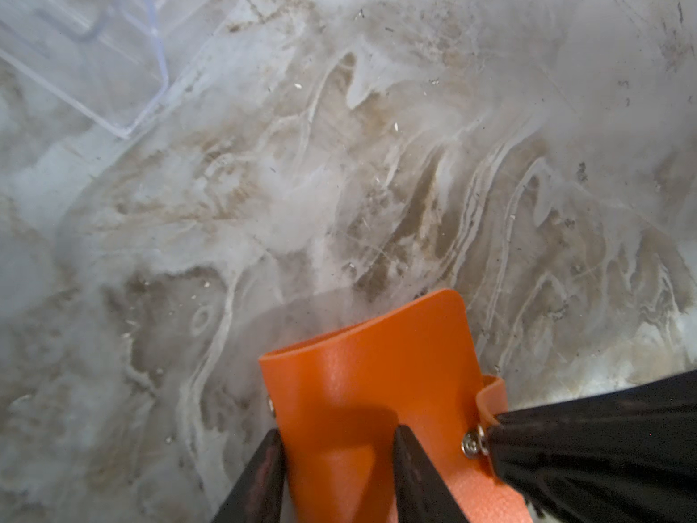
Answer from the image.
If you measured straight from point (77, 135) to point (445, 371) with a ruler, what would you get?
About 0.136 meters.

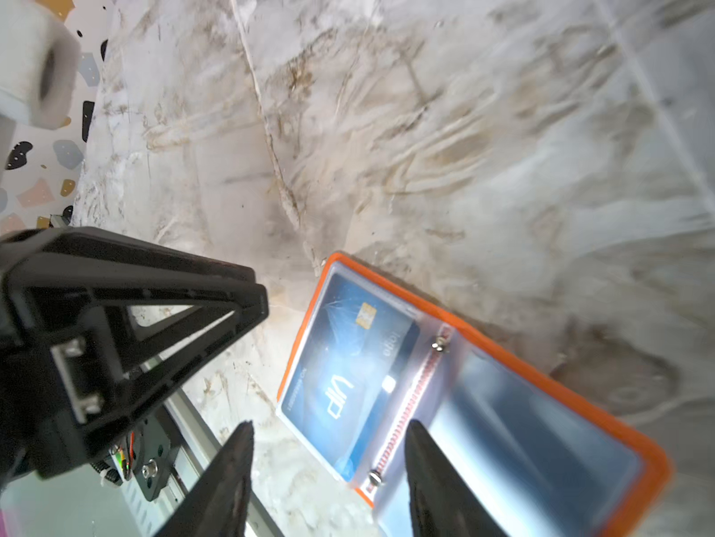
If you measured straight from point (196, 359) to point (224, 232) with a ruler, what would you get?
About 0.125 meters.

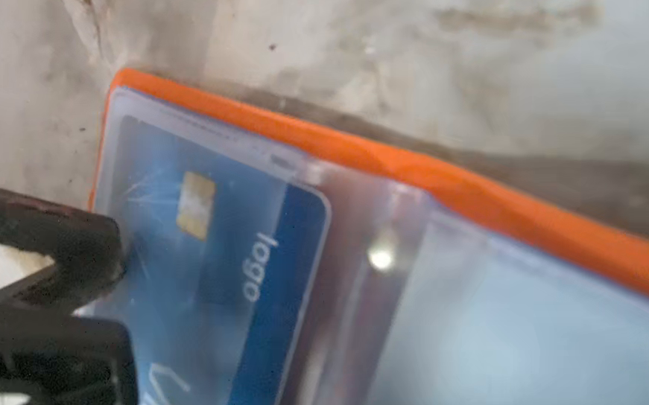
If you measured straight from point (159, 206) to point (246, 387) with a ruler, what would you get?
About 0.036 meters.

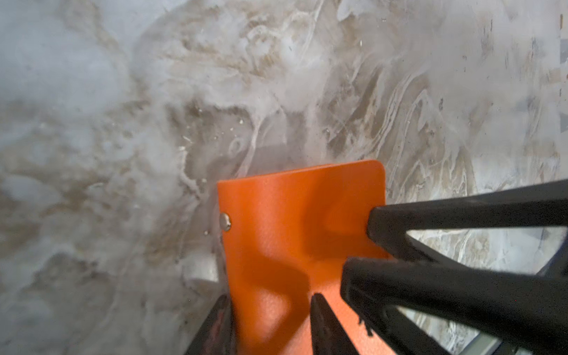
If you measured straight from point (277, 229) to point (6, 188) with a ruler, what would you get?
About 0.081 meters.

